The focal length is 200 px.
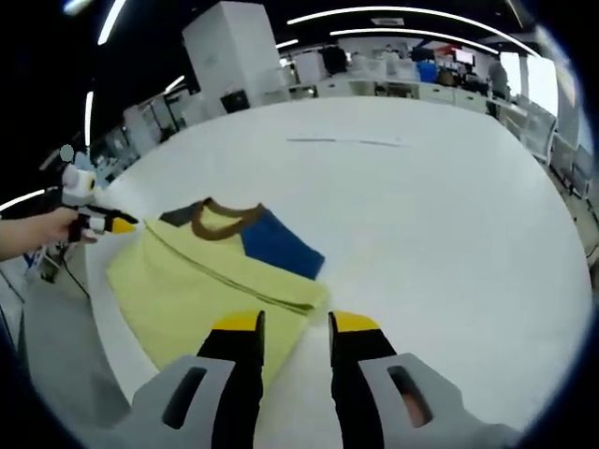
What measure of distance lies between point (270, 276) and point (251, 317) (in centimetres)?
8.5

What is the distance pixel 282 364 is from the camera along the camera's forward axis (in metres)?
0.125

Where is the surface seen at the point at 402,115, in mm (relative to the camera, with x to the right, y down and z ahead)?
(326, -335, 476)

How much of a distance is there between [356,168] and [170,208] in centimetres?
36.8

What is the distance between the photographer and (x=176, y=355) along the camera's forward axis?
137 millimetres

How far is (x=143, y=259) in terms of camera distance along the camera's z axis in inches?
9.92

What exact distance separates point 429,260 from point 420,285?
0.030 metres

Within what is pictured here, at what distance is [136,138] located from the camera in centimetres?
380.1

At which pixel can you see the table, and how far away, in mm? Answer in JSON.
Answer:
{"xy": [449, 243], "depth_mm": 160}

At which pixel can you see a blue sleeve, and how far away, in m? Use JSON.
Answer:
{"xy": [284, 247], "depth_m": 0.206}

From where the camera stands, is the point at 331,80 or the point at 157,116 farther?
the point at 157,116

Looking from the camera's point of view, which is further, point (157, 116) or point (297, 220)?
point (157, 116)

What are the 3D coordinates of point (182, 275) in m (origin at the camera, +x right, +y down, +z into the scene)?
(-0.137, 0.061, 0.207)

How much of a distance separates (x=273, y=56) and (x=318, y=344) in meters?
3.620

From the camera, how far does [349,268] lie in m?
0.175

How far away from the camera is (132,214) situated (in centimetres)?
41.6

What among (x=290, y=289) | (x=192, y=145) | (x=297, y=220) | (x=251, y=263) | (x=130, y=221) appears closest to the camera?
(x=290, y=289)

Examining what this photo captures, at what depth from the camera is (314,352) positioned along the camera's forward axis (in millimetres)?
128

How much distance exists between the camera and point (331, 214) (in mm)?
233
